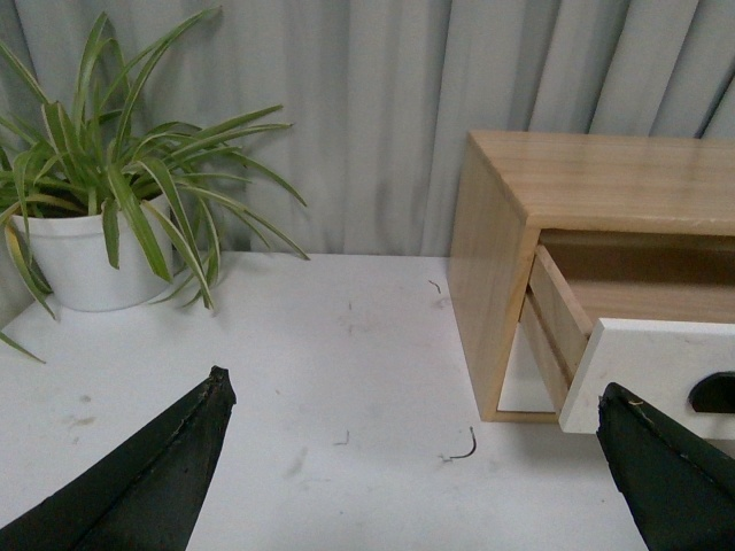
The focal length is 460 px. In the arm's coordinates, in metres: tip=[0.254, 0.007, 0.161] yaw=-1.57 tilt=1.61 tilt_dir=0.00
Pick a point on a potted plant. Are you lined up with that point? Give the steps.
Potted plant: pixel (109, 219)
Going straight down, the gripper lands: below the picture
Error right in the picture ≈ -0.245 m
Error up in the picture ≈ 0.318 m
Picture right, in the arm's axes = (cos(yaw), sin(yaw)) = (cos(-1.57), sin(-1.57)) = (0.001, -1.000)
Picture up, in the arm's axes = (-sin(yaw), cos(yaw)) = (1.000, 0.001)
Move = error right * picture right + error up * picture up = -0.245 * (0.001, -1.000) + 0.318 * (1.000, 0.001) = (0.318, 0.245) m
Target = tip + move = (0.254, 0.007) + (0.318, 0.245) = (0.572, 0.252) m
Length of the move = sqrt(0.318^2 + 0.245^2) = 0.401 m
Lined up (within 0.02 m)? 0.401 >= 0.02, so no
